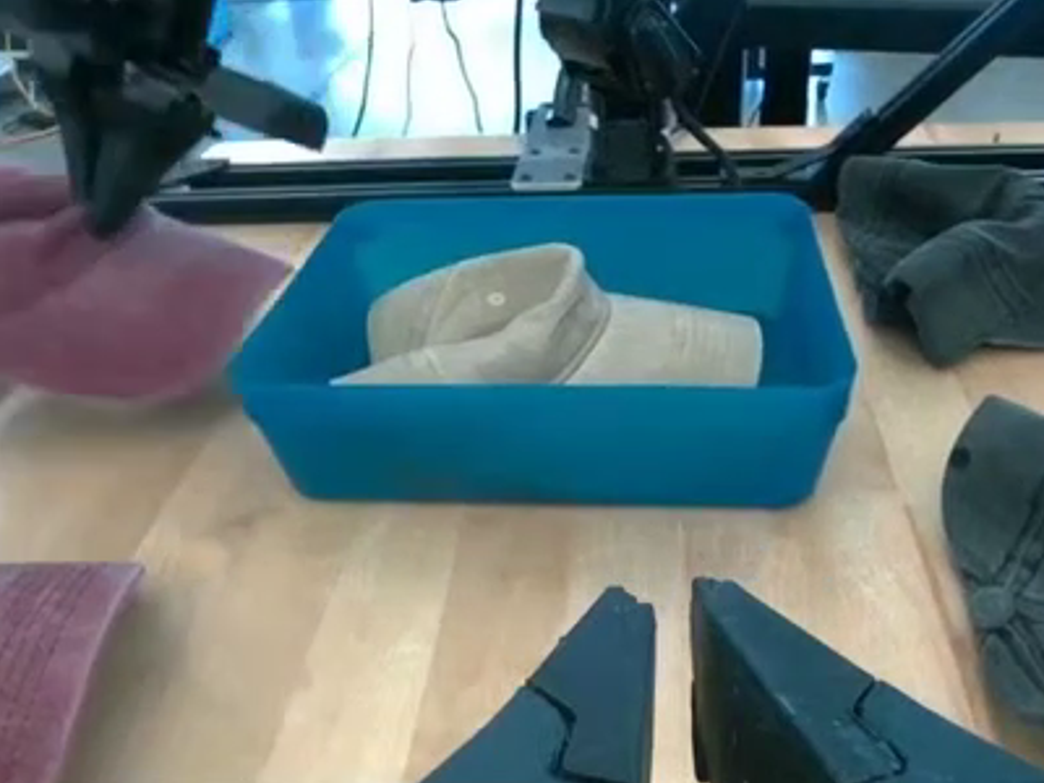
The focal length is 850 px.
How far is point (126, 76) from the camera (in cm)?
36.4
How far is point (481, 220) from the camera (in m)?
0.462
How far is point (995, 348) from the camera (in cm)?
44.5
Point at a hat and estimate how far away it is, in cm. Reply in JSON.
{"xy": [544, 311], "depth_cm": 36.5}
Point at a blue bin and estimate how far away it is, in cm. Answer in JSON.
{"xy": [648, 445], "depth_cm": 33.4}
